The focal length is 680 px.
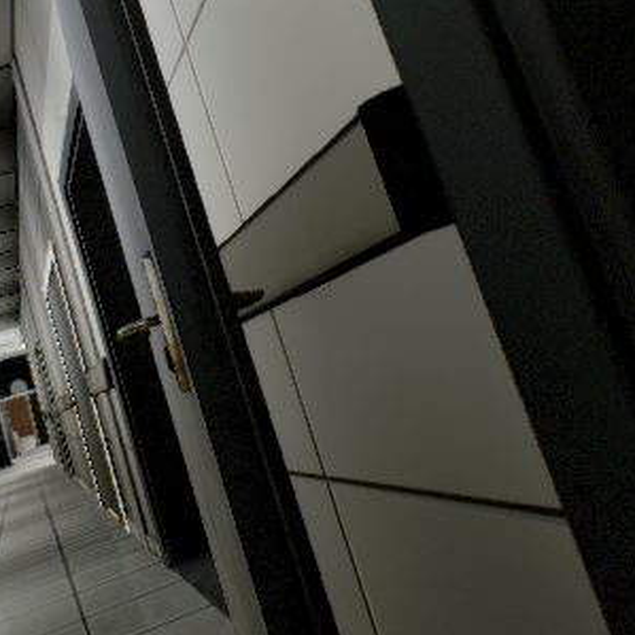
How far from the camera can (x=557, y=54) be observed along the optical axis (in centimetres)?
69

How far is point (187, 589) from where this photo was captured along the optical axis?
3089 mm

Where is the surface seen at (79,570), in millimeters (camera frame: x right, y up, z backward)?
(-1434, -1506, -3989)

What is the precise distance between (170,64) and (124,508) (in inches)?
152

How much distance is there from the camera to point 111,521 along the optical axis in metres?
5.36

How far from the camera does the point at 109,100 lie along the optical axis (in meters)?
0.94

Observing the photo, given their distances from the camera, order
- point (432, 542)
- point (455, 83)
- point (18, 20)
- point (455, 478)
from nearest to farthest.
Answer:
point (455, 83), point (455, 478), point (432, 542), point (18, 20)

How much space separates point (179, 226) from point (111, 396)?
131 inches

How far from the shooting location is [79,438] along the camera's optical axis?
7173 mm

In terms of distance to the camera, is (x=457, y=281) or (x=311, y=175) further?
(x=311, y=175)

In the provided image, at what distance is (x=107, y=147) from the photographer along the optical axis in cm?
136

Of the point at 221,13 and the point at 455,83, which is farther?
the point at 221,13

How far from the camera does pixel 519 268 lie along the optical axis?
30.8 inches

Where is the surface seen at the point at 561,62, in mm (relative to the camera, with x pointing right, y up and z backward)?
(224, 244, -685)

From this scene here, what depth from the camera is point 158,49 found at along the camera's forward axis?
5.45ft

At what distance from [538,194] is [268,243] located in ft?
2.04

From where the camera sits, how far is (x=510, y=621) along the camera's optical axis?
1034 mm

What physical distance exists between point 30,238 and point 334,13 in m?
6.48

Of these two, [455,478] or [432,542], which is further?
[432,542]

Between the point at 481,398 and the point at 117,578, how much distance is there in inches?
126

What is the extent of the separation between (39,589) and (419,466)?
3.45 metres

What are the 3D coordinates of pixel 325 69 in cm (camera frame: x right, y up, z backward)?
(1, 38, -103)

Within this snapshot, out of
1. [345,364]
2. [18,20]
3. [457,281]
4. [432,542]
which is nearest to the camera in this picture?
[457,281]
